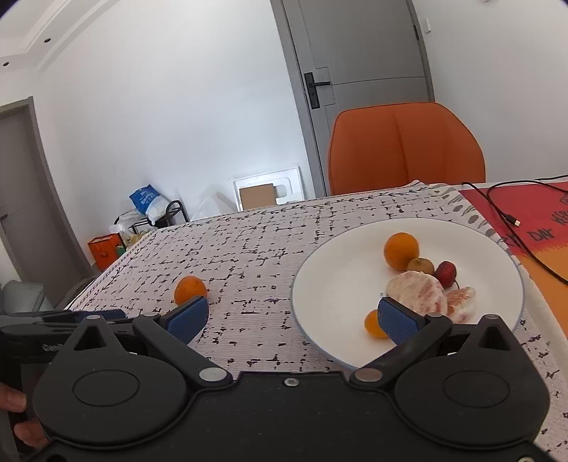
For this image, determine the depth of the surface at x=370, y=307. Answer in centimeters. Round it. Just the number.
23
Tell which is farther away: the surface at x=194, y=57 or the surface at x=482, y=238.
surface at x=194, y=57
I need the actual distance from the surface at x=194, y=57 to the surface at x=363, y=341, not the on-screen one. Answer in centimeters. Round it. Just the number.
190
Which is more close to camera, the surface at x=363, y=341 or the surface at x=385, y=421?
surface at x=385, y=421
